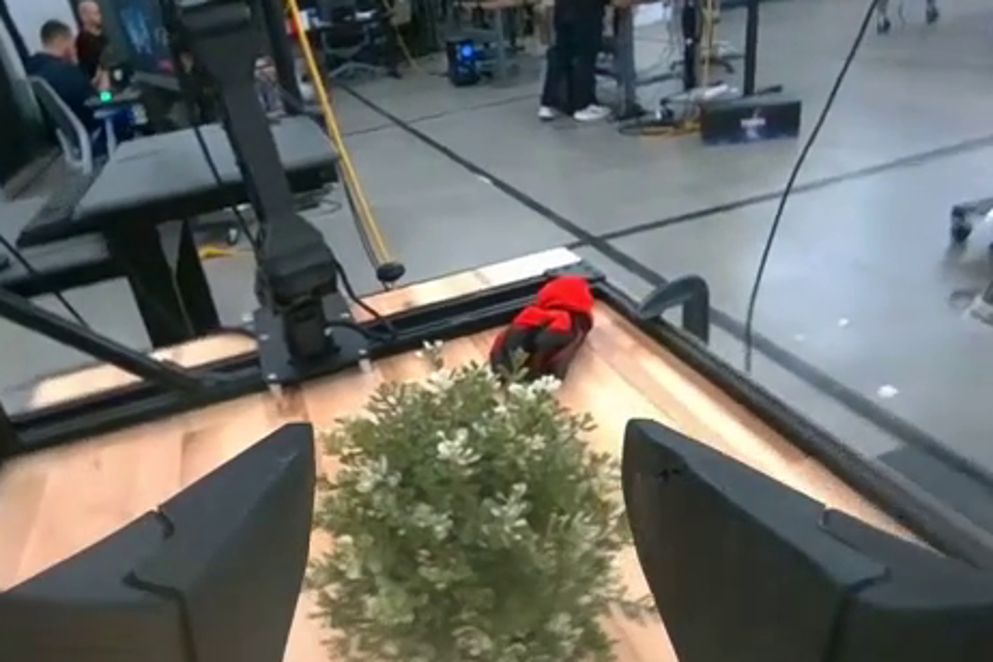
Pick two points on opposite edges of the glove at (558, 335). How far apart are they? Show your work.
Actual size ≈ 7.5 cm
Edge pixels: (519, 314), (580, 347)
Apparent size = √((580 - 519)² + (347 - 314)²) = 69 px
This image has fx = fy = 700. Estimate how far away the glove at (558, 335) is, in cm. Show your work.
Distance from the camera = focal length · actual size / apparent size = 700 · 7.5 / 69 = 76.1 cm
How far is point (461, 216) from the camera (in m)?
3.872
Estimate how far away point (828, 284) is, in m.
2.576
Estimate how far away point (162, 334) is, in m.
1.289
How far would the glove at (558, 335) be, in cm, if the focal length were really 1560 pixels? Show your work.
Distance from the camera = focal length · actual size / apparent size = 1560 · 7.5 / 69 = 169.6 cm
